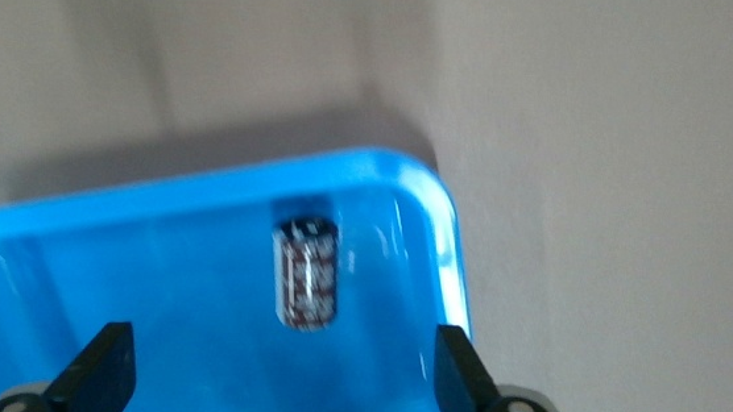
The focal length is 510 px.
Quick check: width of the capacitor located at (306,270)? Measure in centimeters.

2.8 centimeters

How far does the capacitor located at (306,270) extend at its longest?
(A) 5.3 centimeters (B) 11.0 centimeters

(A) 5.3 centimeters

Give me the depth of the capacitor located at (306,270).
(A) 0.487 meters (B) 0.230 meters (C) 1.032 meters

(B) 0.230 meters

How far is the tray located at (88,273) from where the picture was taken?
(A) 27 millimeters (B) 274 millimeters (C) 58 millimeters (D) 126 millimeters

(B) 274 millimeters

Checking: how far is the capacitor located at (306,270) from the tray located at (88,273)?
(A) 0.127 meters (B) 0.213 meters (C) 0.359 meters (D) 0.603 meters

(A) 0.127 meters

